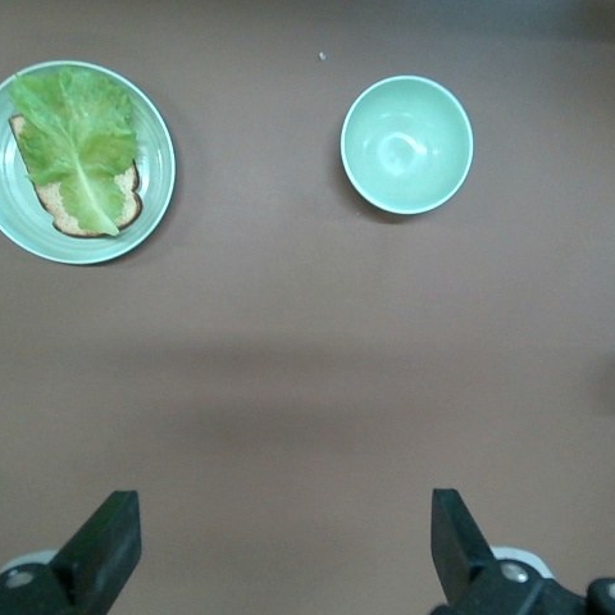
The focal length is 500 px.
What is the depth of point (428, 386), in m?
0.58
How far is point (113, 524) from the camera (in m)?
0.13
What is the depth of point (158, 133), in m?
0.51
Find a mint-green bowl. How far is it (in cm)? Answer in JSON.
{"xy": [406, 144], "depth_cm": 52.6}
